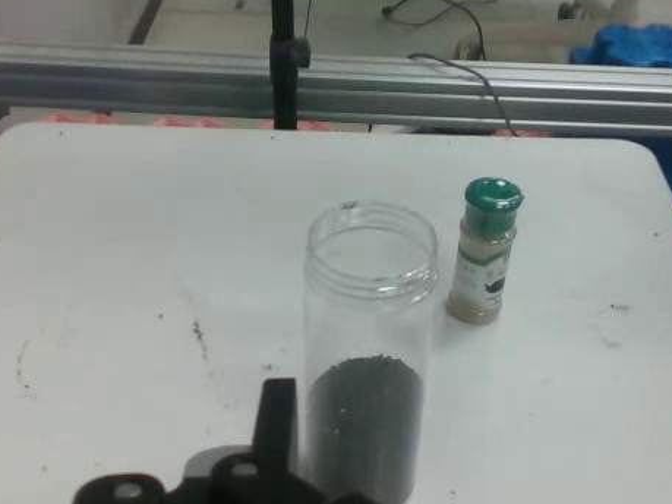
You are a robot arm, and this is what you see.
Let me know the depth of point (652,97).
1.021 m

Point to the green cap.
(494,199)

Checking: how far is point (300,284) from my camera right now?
0.651 m

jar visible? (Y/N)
Y

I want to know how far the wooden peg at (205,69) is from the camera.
wooden peg not found

